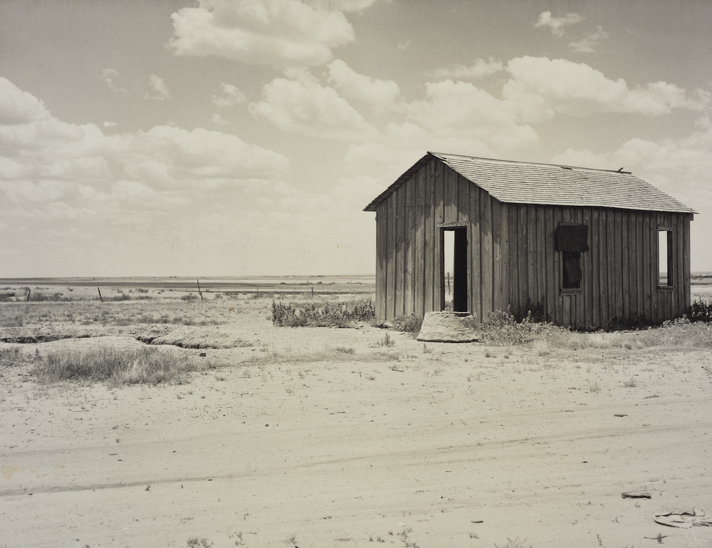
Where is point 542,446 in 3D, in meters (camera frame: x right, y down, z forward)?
(2.05, 1.89, 6.63)

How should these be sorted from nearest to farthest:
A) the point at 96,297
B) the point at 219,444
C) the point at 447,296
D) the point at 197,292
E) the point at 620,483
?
the point at 620,483
the point at 219,444
the point at 447,296
the point at 96,297
the point at 197,292

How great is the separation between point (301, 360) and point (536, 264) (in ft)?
24.3

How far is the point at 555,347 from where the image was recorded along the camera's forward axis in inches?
535

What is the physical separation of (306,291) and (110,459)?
2238 inches

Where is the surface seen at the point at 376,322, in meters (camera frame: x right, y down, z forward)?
(0.63, 1.52, 18.85)

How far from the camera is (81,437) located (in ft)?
23.7

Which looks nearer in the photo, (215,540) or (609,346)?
(215,540)

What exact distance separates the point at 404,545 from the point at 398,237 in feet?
47.3

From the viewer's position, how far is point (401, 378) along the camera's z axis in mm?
10239

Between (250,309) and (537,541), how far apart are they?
28.4 meters

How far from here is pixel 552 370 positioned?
10.8m

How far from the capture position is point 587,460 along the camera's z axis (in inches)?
242

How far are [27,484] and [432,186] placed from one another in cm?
1355

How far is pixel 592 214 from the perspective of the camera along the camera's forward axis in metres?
17.3

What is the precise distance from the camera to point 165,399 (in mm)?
8973

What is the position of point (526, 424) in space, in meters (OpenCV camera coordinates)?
(2.11, 1.87, 7.47)

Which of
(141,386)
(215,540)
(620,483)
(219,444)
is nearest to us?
(215,540)

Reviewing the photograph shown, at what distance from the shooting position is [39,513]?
16.5 feet

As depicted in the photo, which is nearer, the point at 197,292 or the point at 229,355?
the point at 229,355

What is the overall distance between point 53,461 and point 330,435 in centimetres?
301

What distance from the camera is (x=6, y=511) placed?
5078 mm

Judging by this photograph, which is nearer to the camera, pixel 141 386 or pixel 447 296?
pixel 141 386
